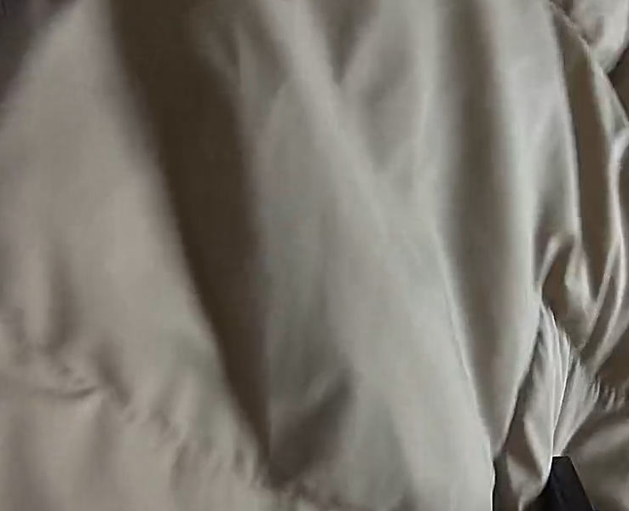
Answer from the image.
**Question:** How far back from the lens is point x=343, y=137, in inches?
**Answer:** Close to 2.9 inches.

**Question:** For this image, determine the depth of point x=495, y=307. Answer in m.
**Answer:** That's 0.087 metres.

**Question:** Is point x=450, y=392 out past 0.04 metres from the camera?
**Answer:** yes

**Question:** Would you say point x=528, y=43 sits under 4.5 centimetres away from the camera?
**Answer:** no

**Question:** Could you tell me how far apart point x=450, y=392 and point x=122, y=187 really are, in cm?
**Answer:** About 5.8 centimetres apart.

